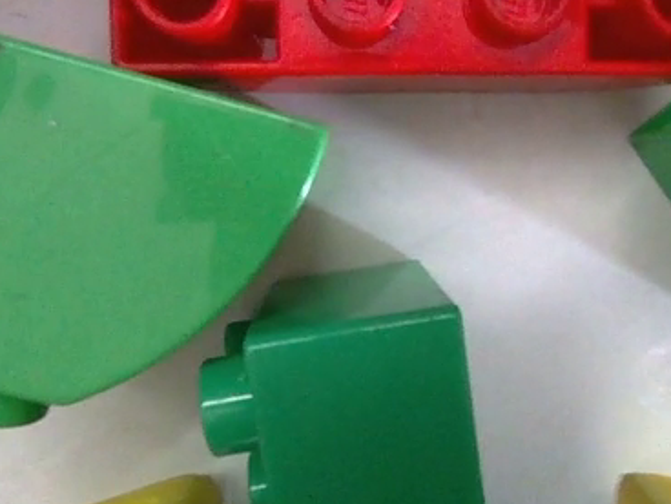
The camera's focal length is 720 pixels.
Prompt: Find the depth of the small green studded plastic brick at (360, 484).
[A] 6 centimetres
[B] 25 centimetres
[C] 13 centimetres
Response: A

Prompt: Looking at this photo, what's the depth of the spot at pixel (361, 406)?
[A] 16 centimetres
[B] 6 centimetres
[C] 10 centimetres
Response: B

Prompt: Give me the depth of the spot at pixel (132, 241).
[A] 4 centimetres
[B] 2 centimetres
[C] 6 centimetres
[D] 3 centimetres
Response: C

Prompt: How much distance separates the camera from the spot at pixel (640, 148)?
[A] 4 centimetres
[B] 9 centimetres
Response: B

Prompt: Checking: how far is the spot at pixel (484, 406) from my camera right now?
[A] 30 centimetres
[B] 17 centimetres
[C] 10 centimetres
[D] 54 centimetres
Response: C

